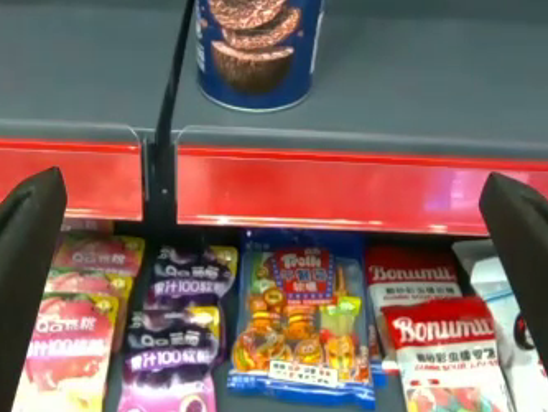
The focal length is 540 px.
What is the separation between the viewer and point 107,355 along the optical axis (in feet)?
1.888

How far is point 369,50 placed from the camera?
0.334m

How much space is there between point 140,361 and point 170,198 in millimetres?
372

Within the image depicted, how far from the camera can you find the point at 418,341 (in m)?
0.623

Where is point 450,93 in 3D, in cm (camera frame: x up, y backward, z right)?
(6.3, -30.8, 9.7)

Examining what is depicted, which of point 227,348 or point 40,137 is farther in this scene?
point 227,348

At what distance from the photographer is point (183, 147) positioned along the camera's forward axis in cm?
25.5

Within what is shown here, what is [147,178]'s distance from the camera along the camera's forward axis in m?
0.264

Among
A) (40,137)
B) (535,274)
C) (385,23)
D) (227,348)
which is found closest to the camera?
(535,274)

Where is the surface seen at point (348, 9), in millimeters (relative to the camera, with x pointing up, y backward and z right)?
(135, -374, 50)

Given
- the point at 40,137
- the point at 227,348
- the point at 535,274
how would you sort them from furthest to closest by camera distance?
1. the point at 227,348
2. the point at 40,137
3. the point at 535,274

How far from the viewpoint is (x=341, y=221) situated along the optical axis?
0.898 ft

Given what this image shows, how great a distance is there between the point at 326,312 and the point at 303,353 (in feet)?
0.203

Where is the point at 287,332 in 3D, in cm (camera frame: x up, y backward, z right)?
(-14.3, -61.1, 1.3)

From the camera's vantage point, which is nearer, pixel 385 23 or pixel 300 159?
pixel 300 159

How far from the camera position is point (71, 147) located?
256mm

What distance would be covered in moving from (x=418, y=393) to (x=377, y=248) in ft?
0.668

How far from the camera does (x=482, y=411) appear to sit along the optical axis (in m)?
0.589

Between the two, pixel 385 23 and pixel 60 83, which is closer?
pixel 60 83

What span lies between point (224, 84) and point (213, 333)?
1.312 ft

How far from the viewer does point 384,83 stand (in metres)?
0.309

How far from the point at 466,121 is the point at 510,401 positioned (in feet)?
1.477

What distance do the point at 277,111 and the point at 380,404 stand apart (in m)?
0.427
